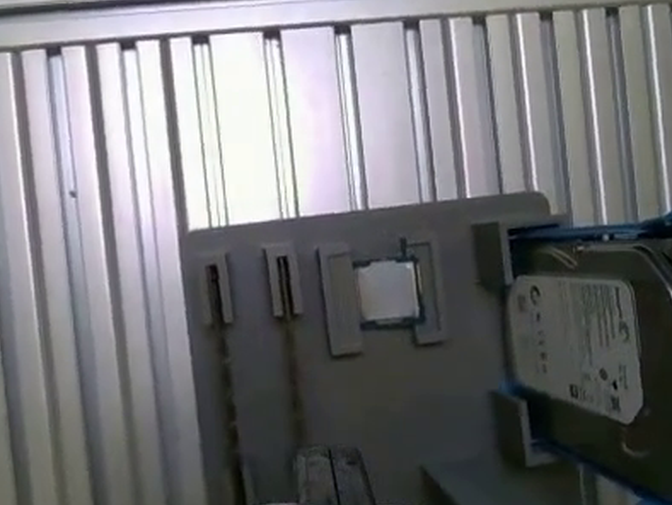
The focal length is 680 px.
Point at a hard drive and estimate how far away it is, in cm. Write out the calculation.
Location: (626, 371)
Opposite edges: (620, 230), (633, 489)
Apparent span = √((633 - 620)² + (489 - 230)²) = 259 px
True span ≈ 10.4 cm
Distance = focal length × true span / apparent span = 680 × 10.4 / 259 = 27.3 cm
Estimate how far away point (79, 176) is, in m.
0.362
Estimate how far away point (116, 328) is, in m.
0.366
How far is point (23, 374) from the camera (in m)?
0.361
